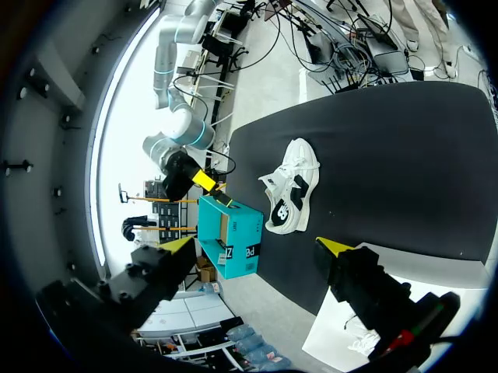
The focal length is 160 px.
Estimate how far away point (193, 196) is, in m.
3.283
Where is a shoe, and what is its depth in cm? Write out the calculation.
Position in the image: (292, 182)
Endpoints: (275, 233), (299, 138)
Size in the image = √((299 − 275)² + (233 − 138)²) = 98 px
Actual size ≈ 28.2 cm
Distance = focal length × actual size ÷ size in the image = 160 × 28.2 ÷ 98 = 46.0 cm
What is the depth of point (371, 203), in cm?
31.1
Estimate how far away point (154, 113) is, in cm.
265.7
